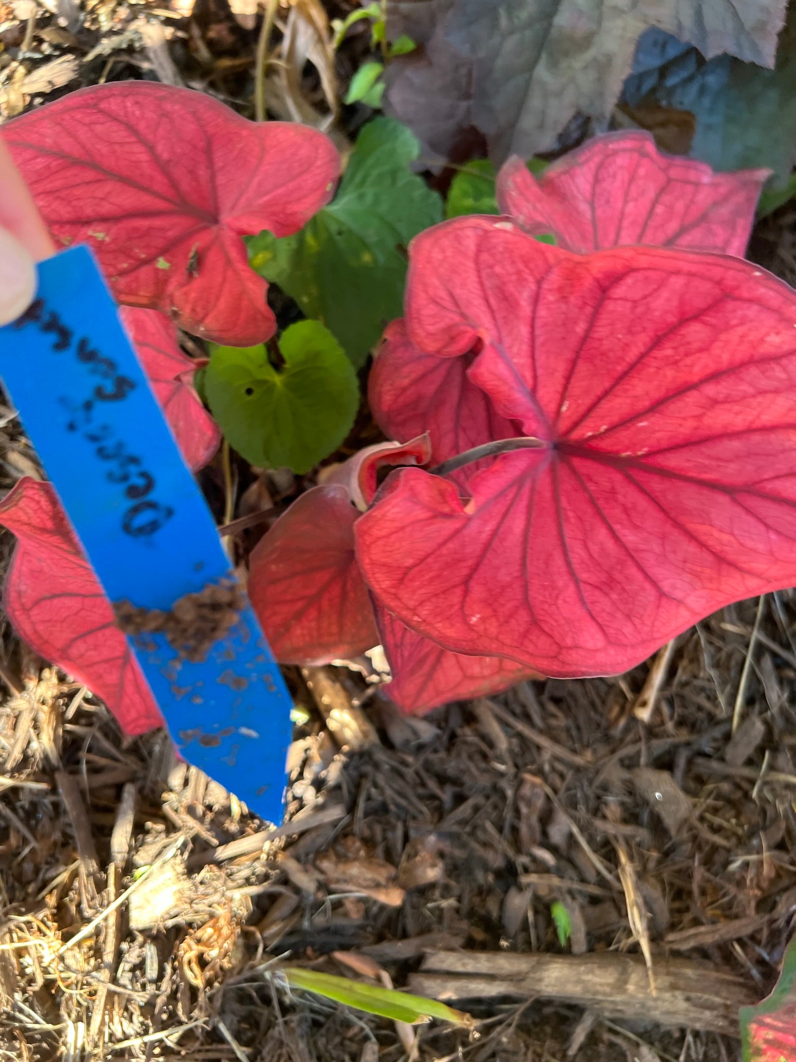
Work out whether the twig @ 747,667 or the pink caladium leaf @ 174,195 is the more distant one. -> twig
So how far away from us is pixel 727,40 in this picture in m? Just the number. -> 0.260
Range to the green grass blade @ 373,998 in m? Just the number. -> 0.281
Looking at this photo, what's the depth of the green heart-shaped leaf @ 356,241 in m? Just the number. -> 0.286
